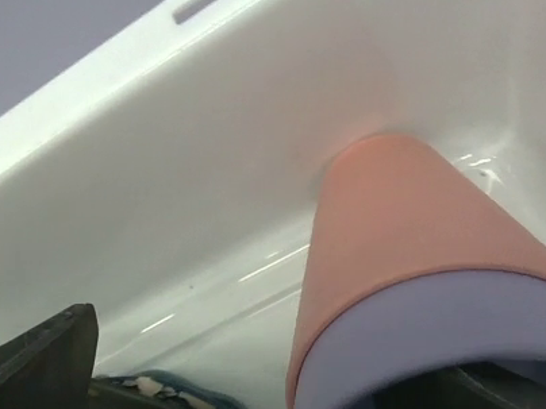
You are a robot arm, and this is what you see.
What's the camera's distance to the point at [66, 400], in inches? 4.6 inches
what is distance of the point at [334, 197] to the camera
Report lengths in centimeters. 19.9 centimeters
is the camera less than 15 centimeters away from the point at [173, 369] nope
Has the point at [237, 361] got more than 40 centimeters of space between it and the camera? nope
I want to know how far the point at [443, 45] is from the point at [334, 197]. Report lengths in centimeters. 6.7 centimeters
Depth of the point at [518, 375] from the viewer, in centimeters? 9.3 centimeters
